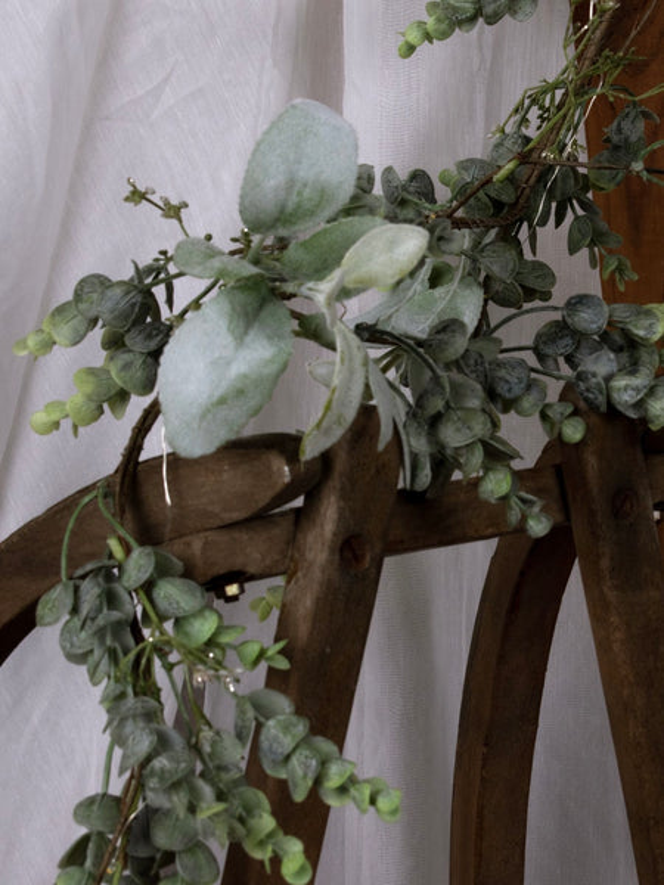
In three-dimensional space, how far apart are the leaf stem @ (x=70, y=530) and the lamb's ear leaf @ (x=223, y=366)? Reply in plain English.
Straight line: 16.1 centimeters.
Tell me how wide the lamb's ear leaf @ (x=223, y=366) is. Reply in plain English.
4.5 centimeters or so.
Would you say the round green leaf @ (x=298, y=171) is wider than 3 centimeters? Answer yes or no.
yes
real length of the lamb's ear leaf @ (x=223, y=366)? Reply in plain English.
I'd guess 7.5 centimeters.
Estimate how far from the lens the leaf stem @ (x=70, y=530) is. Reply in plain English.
It's 85.2 centimeters away.
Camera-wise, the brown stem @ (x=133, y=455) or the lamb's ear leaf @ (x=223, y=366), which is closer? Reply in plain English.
The lamb's ear leaf is closer.
